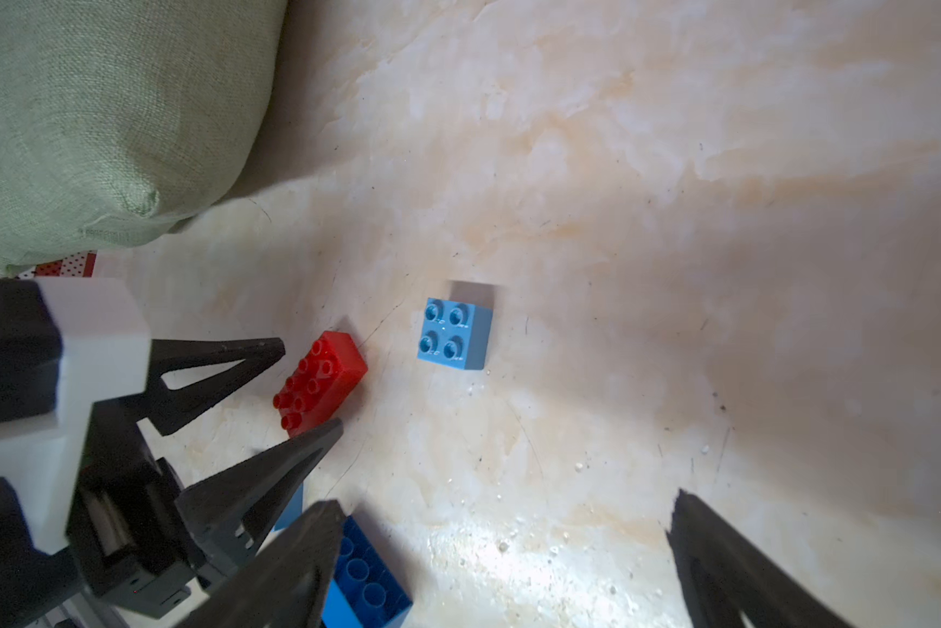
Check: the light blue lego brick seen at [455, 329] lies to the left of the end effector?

yes

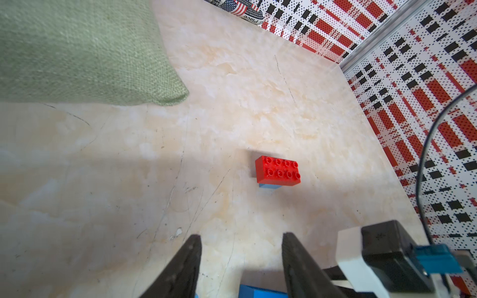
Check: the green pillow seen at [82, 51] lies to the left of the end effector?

yes

